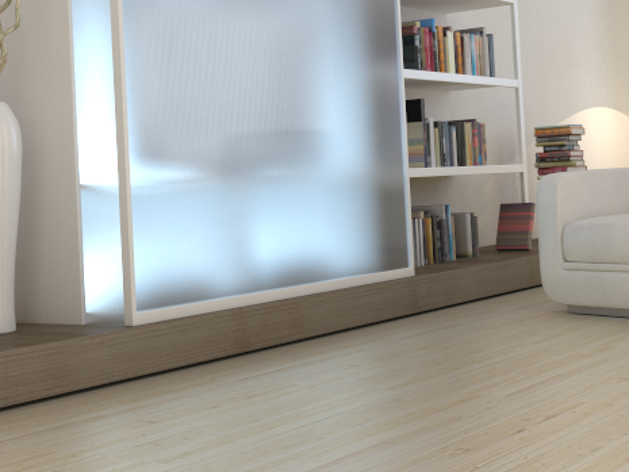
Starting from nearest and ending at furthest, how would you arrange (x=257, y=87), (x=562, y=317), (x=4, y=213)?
1. (x=4, y=213)
2. (x=257, y=87)
3. (x=562, y=317)

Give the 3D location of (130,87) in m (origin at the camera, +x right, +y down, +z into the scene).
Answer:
(-0.58, -0.47, 3.81)

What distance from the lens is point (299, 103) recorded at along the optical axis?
451cm

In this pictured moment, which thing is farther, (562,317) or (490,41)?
(490,41)

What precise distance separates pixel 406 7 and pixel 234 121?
2.49m

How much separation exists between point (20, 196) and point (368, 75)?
154cm

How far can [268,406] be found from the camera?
3.20m

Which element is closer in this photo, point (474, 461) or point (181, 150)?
point (474, 461)

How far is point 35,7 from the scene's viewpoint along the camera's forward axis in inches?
157

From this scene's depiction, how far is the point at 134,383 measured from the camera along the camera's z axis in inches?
147

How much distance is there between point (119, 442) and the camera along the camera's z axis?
9.36 ft

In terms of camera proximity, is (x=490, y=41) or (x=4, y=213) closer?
(x=4, y=213)

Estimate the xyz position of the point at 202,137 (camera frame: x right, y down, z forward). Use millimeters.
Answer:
(-379, -336, 4074)

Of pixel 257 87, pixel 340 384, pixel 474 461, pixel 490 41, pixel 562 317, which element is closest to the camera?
pixel 474 461

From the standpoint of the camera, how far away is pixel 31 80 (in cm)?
402

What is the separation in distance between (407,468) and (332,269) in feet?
7.47

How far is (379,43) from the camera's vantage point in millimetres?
4963

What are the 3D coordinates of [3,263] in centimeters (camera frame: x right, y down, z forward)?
(-96, 8, 380)

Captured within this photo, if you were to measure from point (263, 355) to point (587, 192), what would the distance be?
160 centimetres

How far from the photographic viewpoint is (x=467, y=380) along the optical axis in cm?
340

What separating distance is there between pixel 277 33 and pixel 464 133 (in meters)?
1.94

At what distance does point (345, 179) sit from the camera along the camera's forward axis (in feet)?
15.6

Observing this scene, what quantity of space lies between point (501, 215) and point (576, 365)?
304 centimetres
